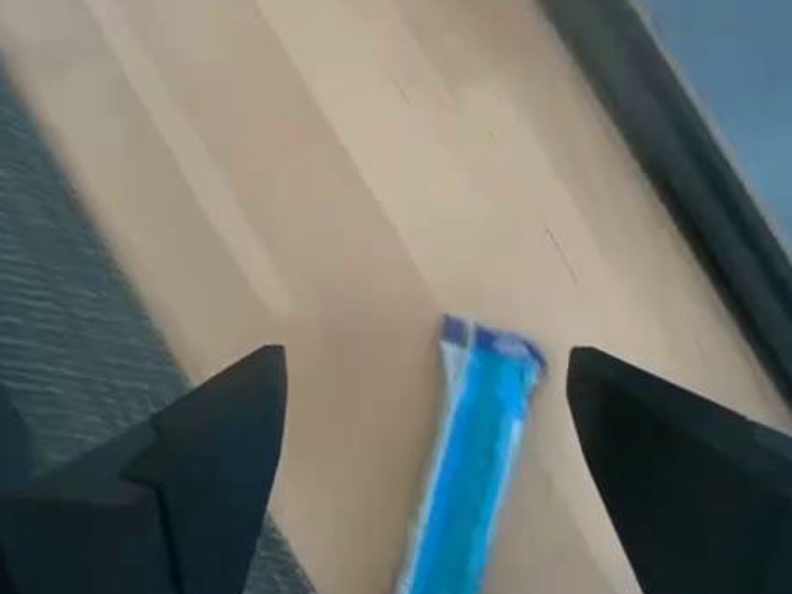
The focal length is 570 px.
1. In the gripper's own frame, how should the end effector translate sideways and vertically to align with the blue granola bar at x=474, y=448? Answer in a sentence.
The sideways and vertical offset from the gripper's axis to the blue granola bar at x=474, y=448 is 2.5 centimetres right and 6.5 centimetres down.
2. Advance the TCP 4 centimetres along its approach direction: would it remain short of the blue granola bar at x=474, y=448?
yes
